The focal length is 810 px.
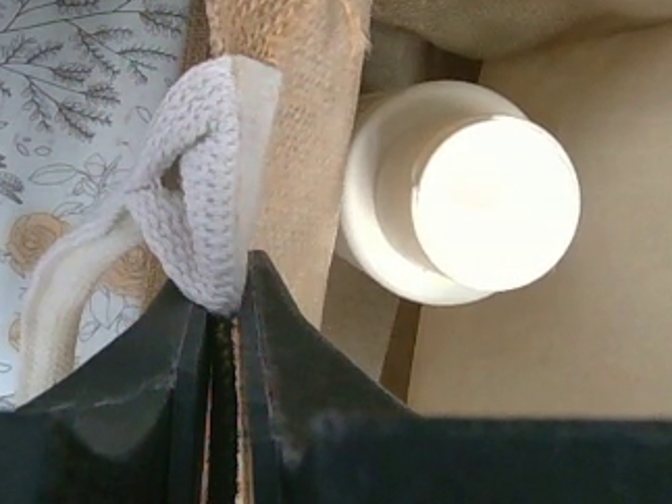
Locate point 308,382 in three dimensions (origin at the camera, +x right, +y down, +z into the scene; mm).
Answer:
(-3, 14, 88)

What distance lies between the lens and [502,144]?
212 mm

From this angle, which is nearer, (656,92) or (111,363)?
(111,363)

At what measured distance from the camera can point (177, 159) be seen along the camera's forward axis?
0.120m

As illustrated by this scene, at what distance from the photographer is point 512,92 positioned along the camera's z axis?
296 millimetres

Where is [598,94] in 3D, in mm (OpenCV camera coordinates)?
(82, -50, 262)

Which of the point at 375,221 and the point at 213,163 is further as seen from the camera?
the point at 375,221

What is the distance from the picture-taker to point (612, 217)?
0.851ft

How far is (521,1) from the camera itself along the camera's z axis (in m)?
0.254

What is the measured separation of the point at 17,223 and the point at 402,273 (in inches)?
7.27

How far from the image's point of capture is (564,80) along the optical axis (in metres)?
0.275

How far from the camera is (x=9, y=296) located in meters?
0.341

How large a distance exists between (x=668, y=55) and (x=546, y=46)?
0.053m

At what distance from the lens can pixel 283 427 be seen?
7.3 cm

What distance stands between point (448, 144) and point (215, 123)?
4.25 inches

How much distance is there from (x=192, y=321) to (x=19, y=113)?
0.866ft

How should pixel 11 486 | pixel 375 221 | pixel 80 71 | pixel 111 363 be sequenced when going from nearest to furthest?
pixel 11 486
pixel 111 363
pixel 375 221
pixel 80 71
